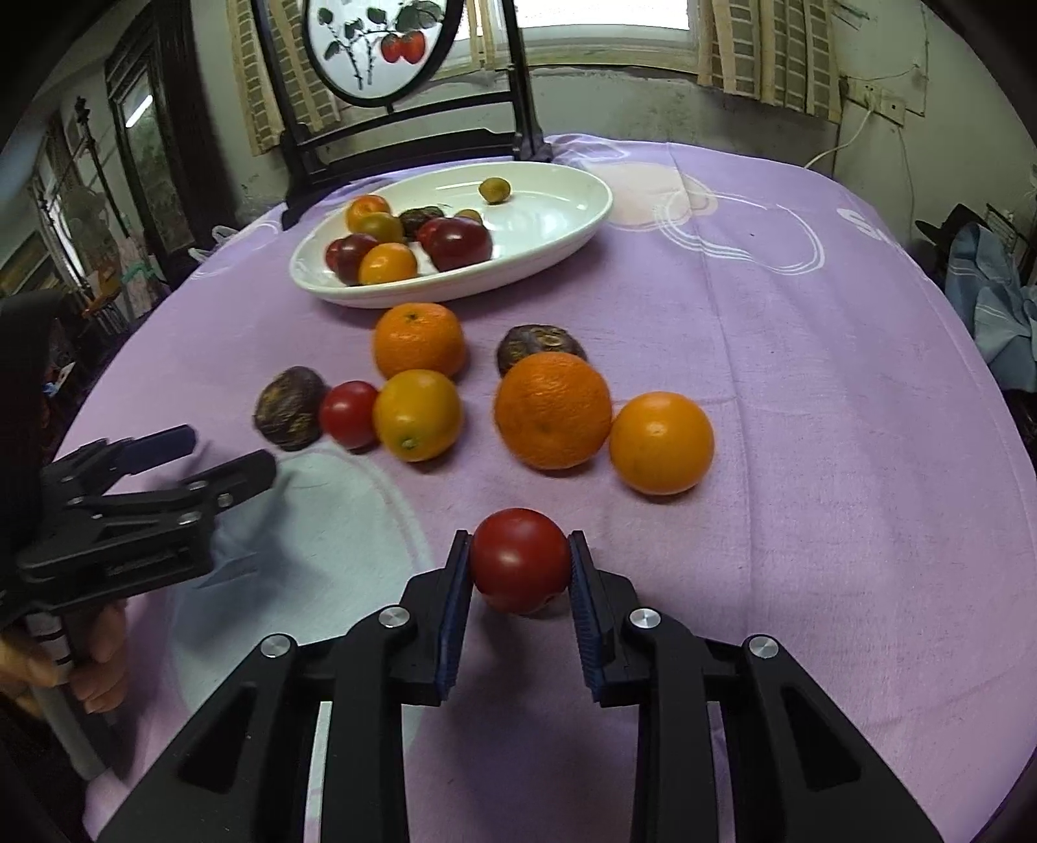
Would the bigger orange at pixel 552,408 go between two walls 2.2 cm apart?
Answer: No.
